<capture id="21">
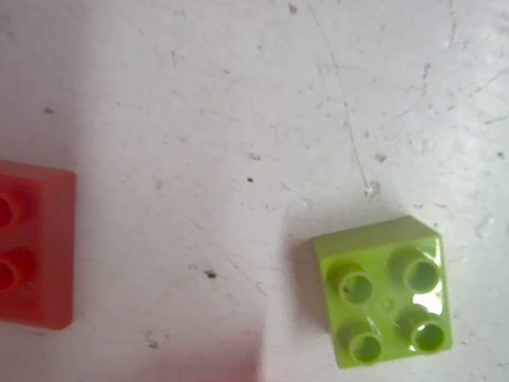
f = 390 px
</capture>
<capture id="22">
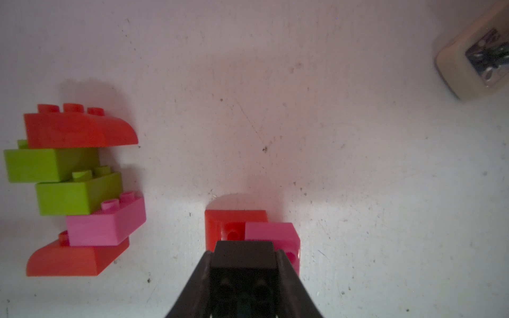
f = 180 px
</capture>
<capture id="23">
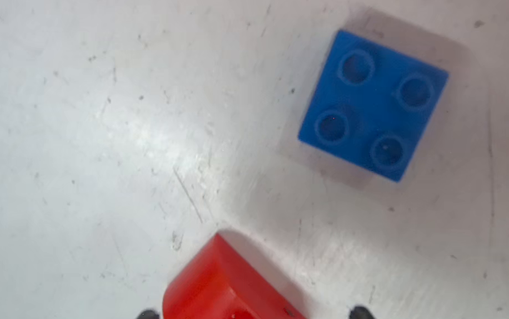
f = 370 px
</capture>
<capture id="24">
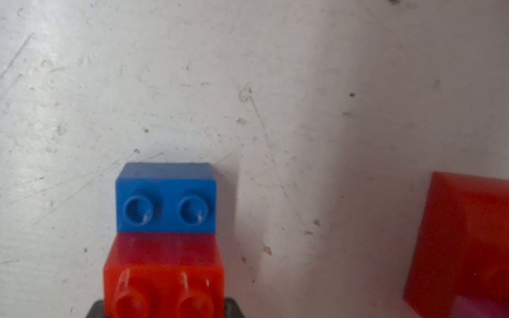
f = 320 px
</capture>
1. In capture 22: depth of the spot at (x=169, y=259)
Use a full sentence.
Looking through the camera, the spot at (x=169, y=259) is about 14.9 centimeters away.
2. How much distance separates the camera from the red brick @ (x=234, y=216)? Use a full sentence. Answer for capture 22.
The red brick @ (x=234, y=216) lies at roughly 13.0 centimeters from the camera.
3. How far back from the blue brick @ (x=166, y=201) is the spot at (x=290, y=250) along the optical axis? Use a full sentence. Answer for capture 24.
The distance from the camera to the spot at (x=290, y=250) exceeds that to the blue brick @ (x=166, y=201) by 3.8 centimeters.
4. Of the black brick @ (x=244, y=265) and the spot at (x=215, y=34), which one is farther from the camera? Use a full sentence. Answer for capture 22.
Checking the spot at (x=215, y=34) against the black brick @ (x=244, y=265), the farther from the camera turns out to be the spot at (x=215, y=34).
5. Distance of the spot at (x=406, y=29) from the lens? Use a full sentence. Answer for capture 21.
The estimated depth of the spot at (x=406, y=29) from the camera is 10.8 centimeters.
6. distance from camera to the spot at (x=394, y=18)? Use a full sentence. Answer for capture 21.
The spot at (x=394, y=18) appears at a camera distance of 10.8 centimeters.
